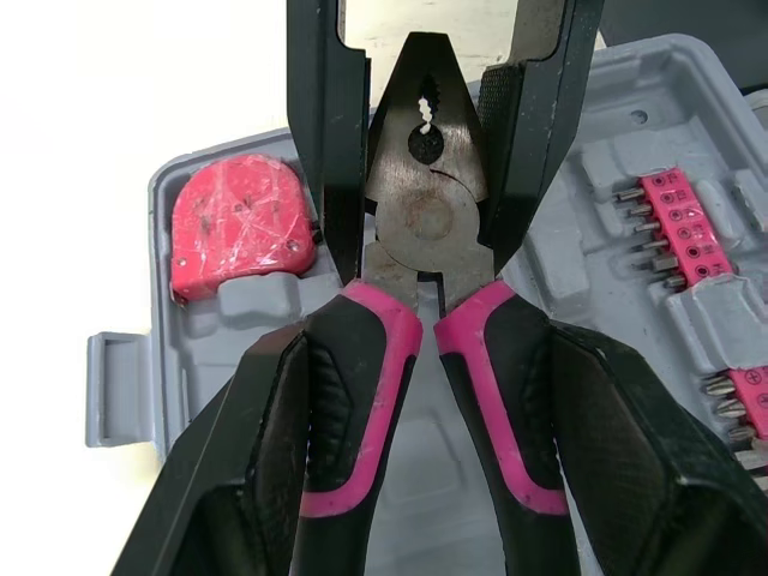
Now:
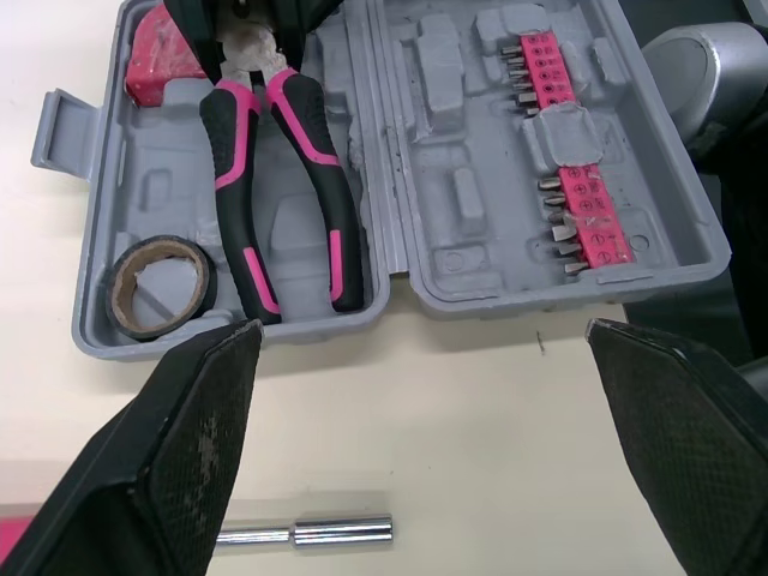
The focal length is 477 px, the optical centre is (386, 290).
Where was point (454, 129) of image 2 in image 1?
[580, 310]
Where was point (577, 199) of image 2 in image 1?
[764, 414]
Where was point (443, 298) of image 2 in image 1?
out of view
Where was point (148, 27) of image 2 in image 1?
[186, 209]
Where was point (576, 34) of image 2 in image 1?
[703, 158]
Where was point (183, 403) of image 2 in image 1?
on the gripper
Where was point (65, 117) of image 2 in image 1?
[114, 362]
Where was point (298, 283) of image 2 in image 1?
[426, 546]
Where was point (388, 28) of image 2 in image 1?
hidden
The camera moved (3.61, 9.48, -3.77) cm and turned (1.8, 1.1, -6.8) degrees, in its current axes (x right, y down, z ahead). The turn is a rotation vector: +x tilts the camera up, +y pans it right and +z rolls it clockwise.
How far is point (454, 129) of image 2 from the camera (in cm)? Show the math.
Same point in image 1: (580, 310)
Lens distortion: small
Without the rotation = (580, 310) rotated by (-1.8, -1.1, 6.8) degrees = (565, 347)
Disparity in y = 347 - 129 = 218 px
Pixels from centre = 347 - 290 = 57 px
Depth = (focal length * move down - pixels from centre * move ahead) / disparity = (477 * 9.48 - 57 * (-3.77)) / 218 = (4521.96 - (-214.89)) / 218 = 4736.85 / 218 = 21.7 cm
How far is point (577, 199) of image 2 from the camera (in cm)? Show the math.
Same point in image 1: (764, 414)
Lens distortion: small
Without the rotation = (764, 414) rotated by (-1.8, -1.1, 6.8) degrees = (735, 471)
Disparity in y = 471 - 199 = 272 px
Pixels from centre = 471 - 290 = 181 px
Depth = (focal length * move down - pixels from centre * move ahead) / disparity = (477 * 9.48 - 181 * (-3.77)) / 272 = (4521.96 - (-682.37)) / 272 = 5204.33 / 272 = 19.1 cm
